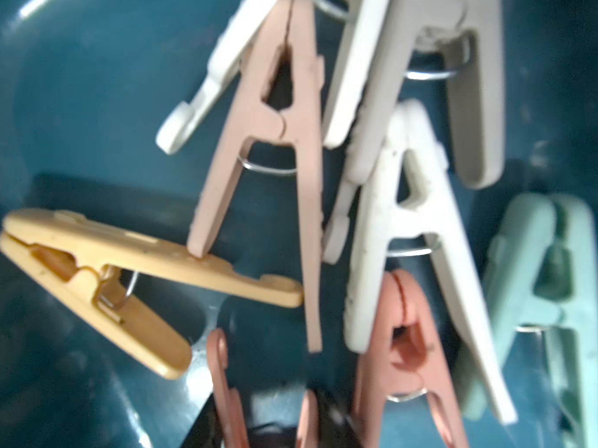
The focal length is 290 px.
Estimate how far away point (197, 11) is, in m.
0.07
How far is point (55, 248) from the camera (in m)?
0.07
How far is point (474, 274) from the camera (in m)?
0.07
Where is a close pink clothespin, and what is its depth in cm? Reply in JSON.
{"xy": [402, 367], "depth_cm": 7.5}
